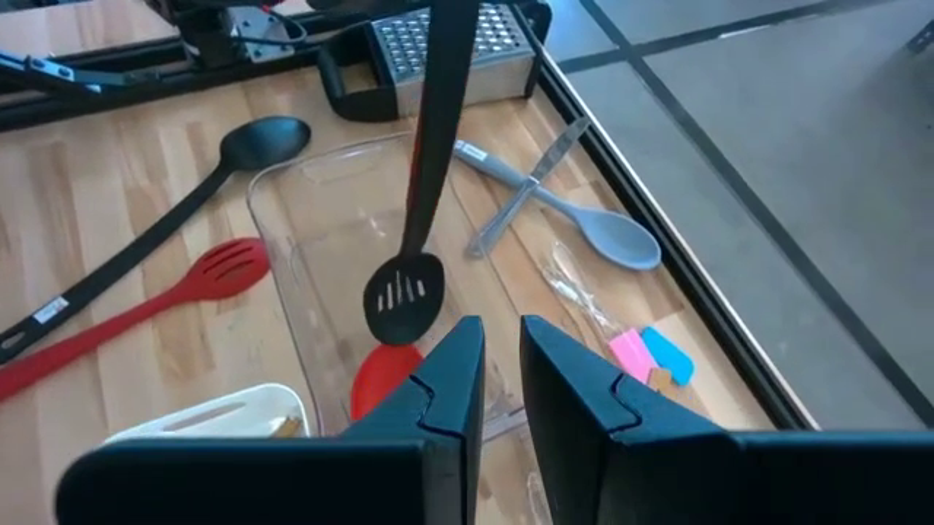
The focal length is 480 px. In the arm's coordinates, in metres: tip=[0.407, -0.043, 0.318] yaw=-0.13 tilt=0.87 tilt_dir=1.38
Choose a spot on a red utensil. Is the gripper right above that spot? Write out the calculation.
Red utensil: pixel (231, 267)
Going straight down, the gripper lands at: (451, 471)
Offset right in the image ≈ -0.209 m
Offset up in the image ≈ 0.170 m
Image right, in the arm's axes = (cos(yaw), sin(yaw)) = (cos(-0.13), sin(-0.13)) = (0.992, -0.130)
Image up, in the arm's axes = (-sin(yaw), cos(yaw)) = (0.130, 0.992)
Move = offset right × image right + offset up × image up = -0.209 × (0.992, -0.130) + 0.170 × (0.130, 0.992) = (-0.185, 0.196) m
Target = tip + move = (0.407, -0.043) + (-0.185, 0.196) = (0.222, 0.153) m
Length of the move = √((-0.185)² + 0.196²) = 0.270 m
Lined up (within 0.02 m)? 0.270 ≥ 0.02, so no
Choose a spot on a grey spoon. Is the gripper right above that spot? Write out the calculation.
Grey spoon: pixel (618, 235)
Going straight down, the gripper lands at: (451, 471)
Offset right in the image ≈ 0.174 m
Offset up in the image ≈ 0.230 m
Image right, in the arm's axes = (cos(yaw), sin(yaw)) = (cos(-0.13), sin(-0.13)) = (0.992, -0.130)
Image up, in the arm's axes = (-sin(yaw), cos(yaw)) = (0.130, 0.992)
Move = offset right × image right + offset up × image up = 0.174 × (0.992, -0.130) + 0.230 × (0.130, 0.992) = (0.203, 0.206) m
Target = tip + move = (0.407, -0.043) + (0.203, 0.206) = (0.610, 0.163) m
Length of the move = √(0.203² + 0.206²) = 0.289 m
Lined up (within 0.02 m)? 0.289 ≥ 0.02, so no
